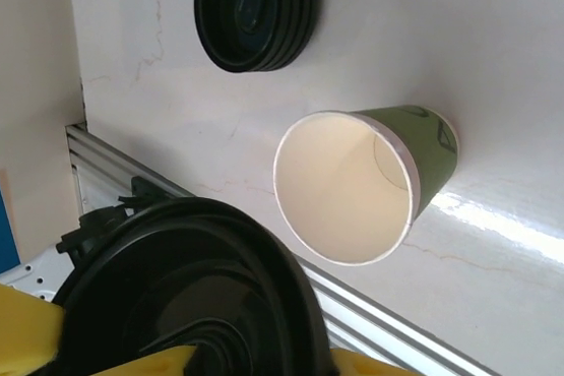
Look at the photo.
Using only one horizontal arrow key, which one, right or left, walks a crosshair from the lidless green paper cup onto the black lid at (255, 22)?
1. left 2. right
1
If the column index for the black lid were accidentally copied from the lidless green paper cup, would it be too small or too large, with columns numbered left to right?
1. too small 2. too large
2
